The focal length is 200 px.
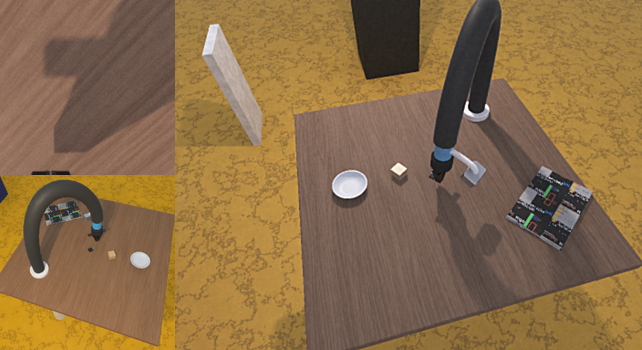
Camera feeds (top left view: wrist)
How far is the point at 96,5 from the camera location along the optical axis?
0.091 m

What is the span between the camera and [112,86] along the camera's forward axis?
108 millimetres

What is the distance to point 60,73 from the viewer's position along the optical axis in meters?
0.100

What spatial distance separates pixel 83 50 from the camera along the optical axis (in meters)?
0.098

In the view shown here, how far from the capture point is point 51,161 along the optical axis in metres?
0.120

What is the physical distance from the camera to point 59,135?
11.4 cm

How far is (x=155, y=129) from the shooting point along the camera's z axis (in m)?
0.124

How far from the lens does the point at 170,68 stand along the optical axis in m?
0.110
